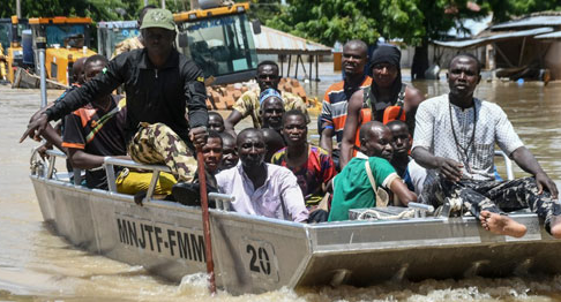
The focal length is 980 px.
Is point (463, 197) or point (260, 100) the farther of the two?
point (260, 100)

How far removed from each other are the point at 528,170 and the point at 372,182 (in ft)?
3.19

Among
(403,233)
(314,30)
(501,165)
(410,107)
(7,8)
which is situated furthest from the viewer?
(7,8)

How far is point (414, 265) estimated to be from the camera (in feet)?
19.4

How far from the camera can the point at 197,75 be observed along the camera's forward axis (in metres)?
6.38

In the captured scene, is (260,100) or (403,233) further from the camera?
(260,100)

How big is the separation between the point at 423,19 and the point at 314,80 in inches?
247

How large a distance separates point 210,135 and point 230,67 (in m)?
13.2

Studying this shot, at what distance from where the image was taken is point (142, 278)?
7.00 meters

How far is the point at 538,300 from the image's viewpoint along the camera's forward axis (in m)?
6.08

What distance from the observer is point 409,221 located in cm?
558

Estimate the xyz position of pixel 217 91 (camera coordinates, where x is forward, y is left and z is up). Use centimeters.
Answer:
(2275, 145, 137)

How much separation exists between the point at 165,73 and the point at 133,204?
1.02m

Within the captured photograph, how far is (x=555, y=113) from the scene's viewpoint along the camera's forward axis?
72.1ft

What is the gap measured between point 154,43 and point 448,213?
2.14m

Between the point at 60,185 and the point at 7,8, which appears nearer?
the point at 60,185

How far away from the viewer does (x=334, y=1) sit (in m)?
38.5

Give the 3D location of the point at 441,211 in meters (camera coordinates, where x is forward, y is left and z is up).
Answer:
(5.73, -0.94, -0.35)

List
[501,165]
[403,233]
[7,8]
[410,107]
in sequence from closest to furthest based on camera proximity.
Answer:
[403,233]
[410,107]
[501,165]
[7,8]

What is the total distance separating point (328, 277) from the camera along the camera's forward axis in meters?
5.78

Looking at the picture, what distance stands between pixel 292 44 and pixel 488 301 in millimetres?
31730

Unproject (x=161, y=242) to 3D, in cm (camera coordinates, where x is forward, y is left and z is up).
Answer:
(673, 81, -62)

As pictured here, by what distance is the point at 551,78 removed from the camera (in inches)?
1565
